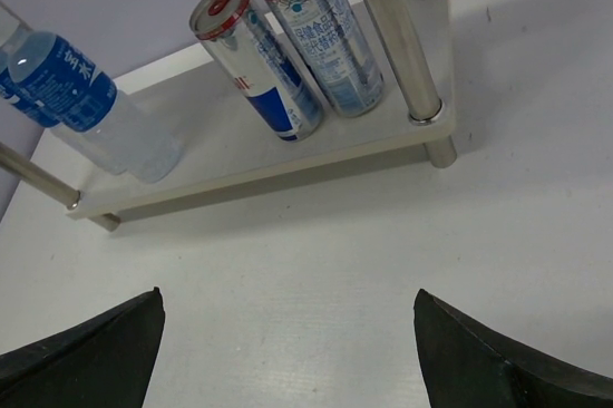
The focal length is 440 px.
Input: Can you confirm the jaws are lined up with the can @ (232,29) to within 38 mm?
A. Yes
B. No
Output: B.
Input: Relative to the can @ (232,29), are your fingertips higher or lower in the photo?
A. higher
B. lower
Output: B.
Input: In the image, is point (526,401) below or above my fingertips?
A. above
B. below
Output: B.
